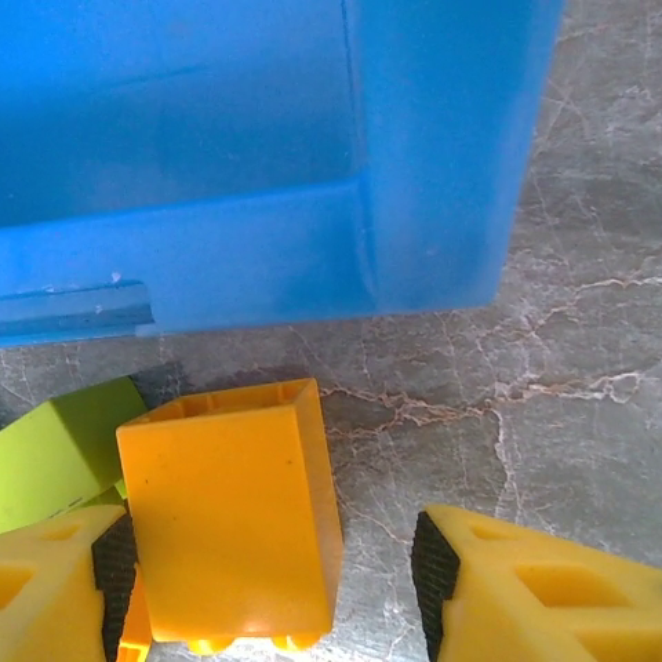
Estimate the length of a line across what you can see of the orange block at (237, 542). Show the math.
True size ≈ 4.4 cm
Edges: (214, 393), (253, 636)
Size in the image = √((253 - 214)² + (636 - 393)²) = 246 px
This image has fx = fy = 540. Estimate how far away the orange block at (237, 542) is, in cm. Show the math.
Depth = focal length · true size / size in the image = 540 · 4.4 / 246 = 9.7 cm
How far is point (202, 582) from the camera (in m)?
0.091
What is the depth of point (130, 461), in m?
0.093
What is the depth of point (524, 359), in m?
0.109
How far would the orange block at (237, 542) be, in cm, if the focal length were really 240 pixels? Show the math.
Depth = focal length · true size / size in the image = 240 · 4.4 / 246 = 4.3 cm
